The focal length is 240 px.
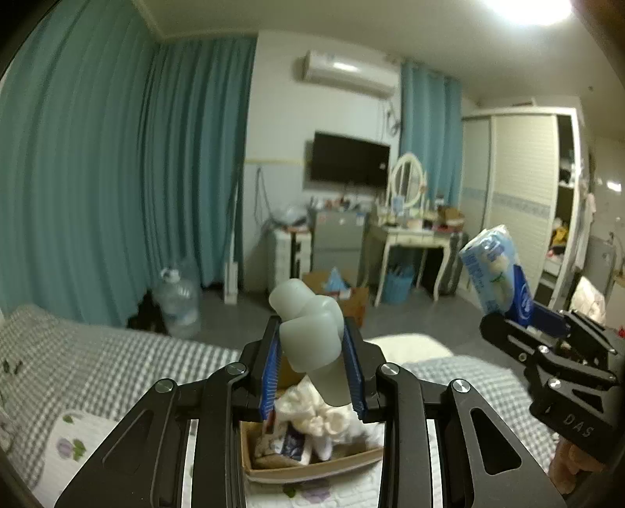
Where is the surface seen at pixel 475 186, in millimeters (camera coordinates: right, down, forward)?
(1771, -810, 2050)

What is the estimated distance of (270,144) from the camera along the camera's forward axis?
71.51 inches

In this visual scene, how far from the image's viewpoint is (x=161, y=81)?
1.321 m

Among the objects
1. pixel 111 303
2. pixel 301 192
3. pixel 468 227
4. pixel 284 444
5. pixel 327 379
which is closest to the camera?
pixel 327 379

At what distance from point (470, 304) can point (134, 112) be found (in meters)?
3.555

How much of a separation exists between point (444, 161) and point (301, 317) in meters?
2.748

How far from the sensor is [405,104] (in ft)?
6.140

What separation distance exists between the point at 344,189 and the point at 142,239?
183.3 centimetres

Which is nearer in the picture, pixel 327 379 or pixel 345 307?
pixel 327 379

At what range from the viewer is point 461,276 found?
2.293 metres

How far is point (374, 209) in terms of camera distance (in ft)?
6.946

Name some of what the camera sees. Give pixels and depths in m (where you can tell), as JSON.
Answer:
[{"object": "cardboard box", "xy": [313, 467], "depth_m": 0.187}, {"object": "pale translucent rubbery toy", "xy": [309, 328], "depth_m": 0.099}, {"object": "water jug", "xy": [178, 305]}, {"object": "tissue pack", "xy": [492, 270], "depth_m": 0.111}, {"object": "checked bed cover", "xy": [98, 352]}]

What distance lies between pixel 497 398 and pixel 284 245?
1.508 metres

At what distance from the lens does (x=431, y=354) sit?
56.7 centimetres

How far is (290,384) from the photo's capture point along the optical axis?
38.0cm

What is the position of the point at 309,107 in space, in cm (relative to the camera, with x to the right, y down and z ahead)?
(-0.3, -133.2, 176.3)

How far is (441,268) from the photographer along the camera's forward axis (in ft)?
6.896

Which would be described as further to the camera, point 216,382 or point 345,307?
point 345,307
